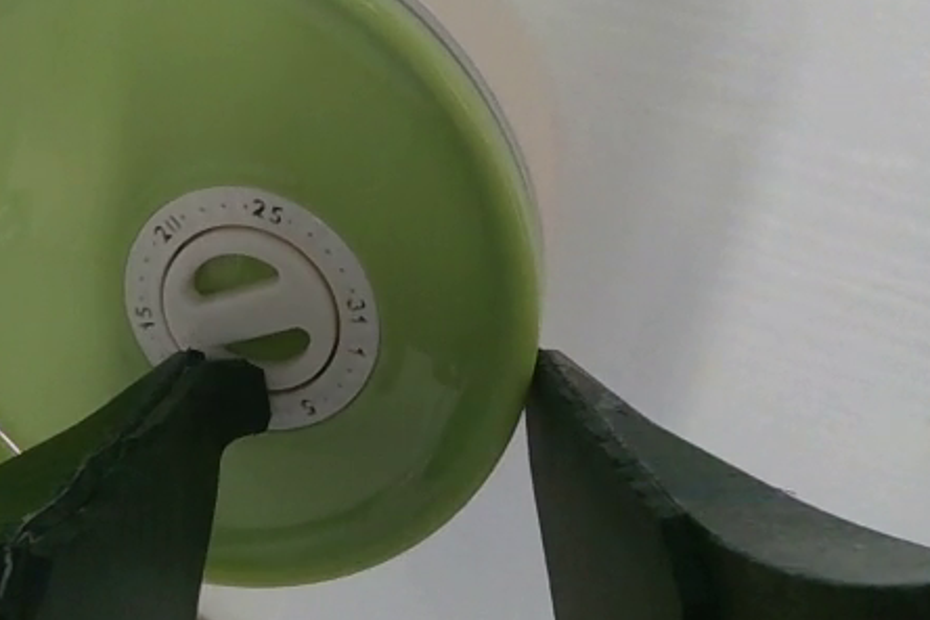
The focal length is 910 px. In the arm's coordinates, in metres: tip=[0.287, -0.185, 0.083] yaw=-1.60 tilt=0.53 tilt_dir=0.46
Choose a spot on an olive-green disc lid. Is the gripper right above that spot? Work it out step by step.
Olive-green disc lid: pixel (151, 68)
Spot straight below the gripper: (372, 373)
Gap right in the picture ≈ -0.031 m
Gap up in the picture ≈ 0.049 m
Picture right, in the arm's axes = (cos(yaw), sin(yaw)) = (cos(-1.60), sin(-1.60)) = (-0.029, -1.000)
Picture up, in the arm's axes = (-sin(yaw), cos(yaw)) = (1.000, -0.029)
Move = gap right × picture right + gap up × picture up = -0.031 × (-0.029, -1.000) + 0.049 × (1.000, -0.029) = (0.050, 0.030) m
Goal = tip + move = (0.287, -0.185) + (0.050, 0.030) = (0.337, -0.155) m
Distance to move = √(0.050² + 0.030²) = 0.058 m
Lined up (within 0.02 m)? 0.058 ≥ 0.02, so no
